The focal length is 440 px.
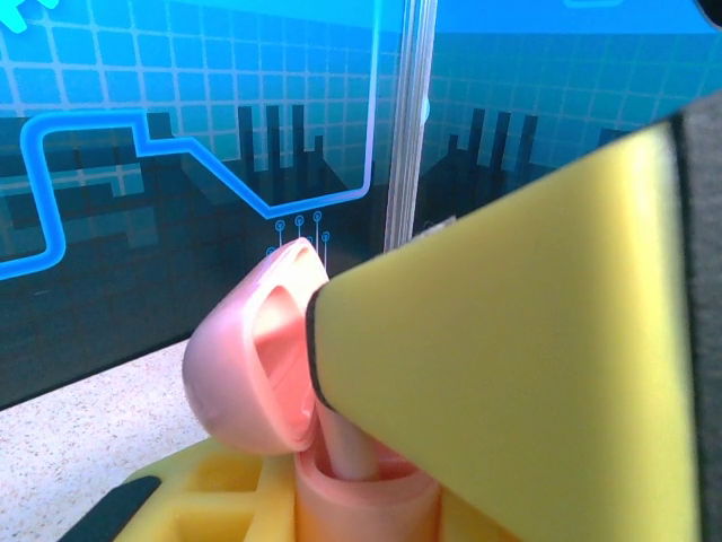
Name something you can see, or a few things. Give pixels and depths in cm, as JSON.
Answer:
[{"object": "open pink case", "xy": [255, 360], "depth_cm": 5.0}]

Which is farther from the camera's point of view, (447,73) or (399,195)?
(399,195)

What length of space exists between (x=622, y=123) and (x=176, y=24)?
0.547 m

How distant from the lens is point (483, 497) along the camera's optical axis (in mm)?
37

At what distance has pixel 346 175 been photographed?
729 millimetres

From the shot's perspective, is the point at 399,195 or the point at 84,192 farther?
the point at 399,195

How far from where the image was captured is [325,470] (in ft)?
0.199

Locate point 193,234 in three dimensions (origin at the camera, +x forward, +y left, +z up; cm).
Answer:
(56.5, 21.6, 4.6)

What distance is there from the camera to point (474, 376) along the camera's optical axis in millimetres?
37

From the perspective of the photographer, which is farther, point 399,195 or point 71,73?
point 399,195

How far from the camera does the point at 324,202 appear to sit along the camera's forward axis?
711 mm

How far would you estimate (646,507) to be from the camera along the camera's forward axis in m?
0.029

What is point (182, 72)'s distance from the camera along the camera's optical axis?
0.492 meters

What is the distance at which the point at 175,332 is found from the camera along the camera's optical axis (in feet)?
1.937

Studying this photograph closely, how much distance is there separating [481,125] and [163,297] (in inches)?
20.92

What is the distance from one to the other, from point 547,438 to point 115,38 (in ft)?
1.767

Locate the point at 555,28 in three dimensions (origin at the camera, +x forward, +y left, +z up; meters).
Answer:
(0.580, -0.260, 0.322)

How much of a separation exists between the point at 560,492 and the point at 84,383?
1.942 feet
